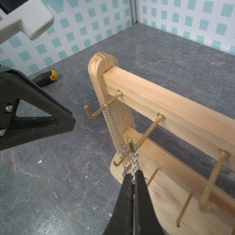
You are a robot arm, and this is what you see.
(1) how far is the jewelry display stand at (185, 118) in front of gripper along the direction its pointing
Solution: 13 mm
(2) Is the gripper pointing at the jewelry display stand at (185, 118) tightly enough, meaning within 30 mm?
A. No
B. Yes
Solution: A
